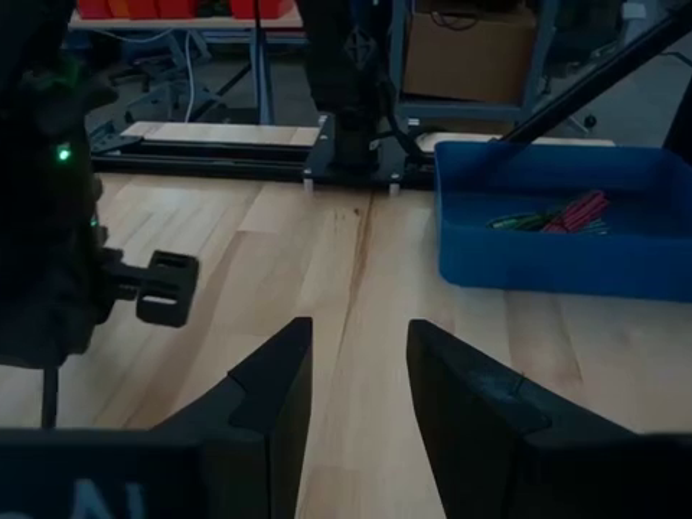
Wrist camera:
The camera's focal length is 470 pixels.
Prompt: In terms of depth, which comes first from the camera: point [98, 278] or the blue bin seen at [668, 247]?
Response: point [98, 278]

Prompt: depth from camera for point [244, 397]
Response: 6.7 cm

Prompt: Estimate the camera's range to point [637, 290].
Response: 41.7 cm

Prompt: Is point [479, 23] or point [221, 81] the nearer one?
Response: point [479, 23]

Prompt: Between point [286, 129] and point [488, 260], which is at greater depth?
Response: point [286, 129]

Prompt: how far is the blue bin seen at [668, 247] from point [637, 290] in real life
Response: 4.9 cm

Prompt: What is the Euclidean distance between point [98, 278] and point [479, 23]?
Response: 195.8 cm

